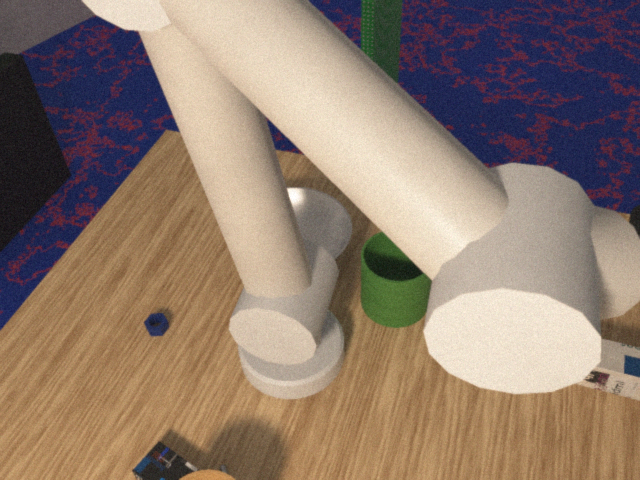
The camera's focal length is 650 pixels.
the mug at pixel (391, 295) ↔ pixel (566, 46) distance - 269.7 centimeters
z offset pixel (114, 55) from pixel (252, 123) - 261.8 centimeters
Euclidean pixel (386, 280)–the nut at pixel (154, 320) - 29.8 centimeters
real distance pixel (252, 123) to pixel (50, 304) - 47.4 centimeters
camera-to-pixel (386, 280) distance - 74.6 centimeters
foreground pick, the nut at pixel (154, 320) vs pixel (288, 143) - The nut at pixel (154, 320)
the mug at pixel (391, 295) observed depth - 76.0 centimeters
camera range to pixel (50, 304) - 85.1 centimeters
